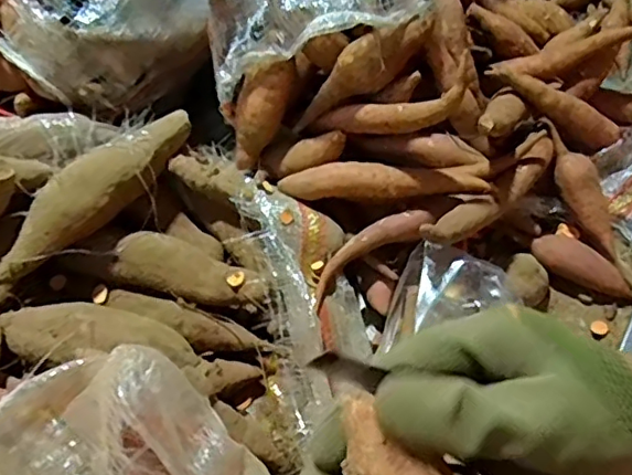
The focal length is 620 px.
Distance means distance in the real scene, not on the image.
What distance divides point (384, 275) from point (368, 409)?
0.296 meters

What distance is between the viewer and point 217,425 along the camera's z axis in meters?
0.447

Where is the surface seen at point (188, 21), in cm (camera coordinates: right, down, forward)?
(-11.7, -19.9, 58.0)

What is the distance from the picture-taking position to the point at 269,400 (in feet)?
1.833

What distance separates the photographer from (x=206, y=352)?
0.542 m

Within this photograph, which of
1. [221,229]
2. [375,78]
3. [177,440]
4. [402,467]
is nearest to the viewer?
[402,467]

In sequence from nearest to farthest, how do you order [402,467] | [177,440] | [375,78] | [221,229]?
[402,467], [177,440], [375,78], [221,229]

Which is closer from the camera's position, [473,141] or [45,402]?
[45,402]

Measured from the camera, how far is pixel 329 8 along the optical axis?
48.4 cm

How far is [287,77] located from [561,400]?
375 millimetres

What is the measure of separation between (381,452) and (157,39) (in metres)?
0.446

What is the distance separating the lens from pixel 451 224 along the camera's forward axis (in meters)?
0.471

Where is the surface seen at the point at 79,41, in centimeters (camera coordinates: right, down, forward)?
(-19.2, -16.0, 52.4)

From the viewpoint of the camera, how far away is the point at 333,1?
0.489 metres

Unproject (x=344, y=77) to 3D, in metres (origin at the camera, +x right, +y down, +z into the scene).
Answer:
(0.024, -0.132, 0.512)

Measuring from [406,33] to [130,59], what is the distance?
24.4 centimetres

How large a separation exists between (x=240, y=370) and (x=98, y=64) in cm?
29.2

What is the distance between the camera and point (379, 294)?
1.785 ft

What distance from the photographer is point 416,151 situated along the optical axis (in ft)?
1.786

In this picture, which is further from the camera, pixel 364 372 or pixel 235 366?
pixel 235 366

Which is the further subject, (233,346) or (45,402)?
(233,346)

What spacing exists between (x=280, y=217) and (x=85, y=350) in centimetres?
18.3

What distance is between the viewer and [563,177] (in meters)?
0.542
